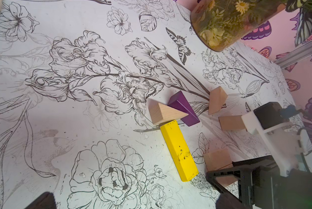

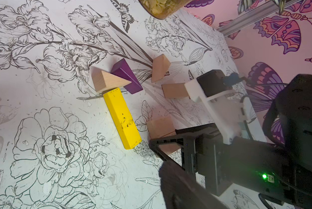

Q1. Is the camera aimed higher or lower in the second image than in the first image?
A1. lower

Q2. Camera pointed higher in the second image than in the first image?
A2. no

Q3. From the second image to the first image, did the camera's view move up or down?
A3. up

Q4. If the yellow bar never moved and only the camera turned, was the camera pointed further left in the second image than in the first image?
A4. no

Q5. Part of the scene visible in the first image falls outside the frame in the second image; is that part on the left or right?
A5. left

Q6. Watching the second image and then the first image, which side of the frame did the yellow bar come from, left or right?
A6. left

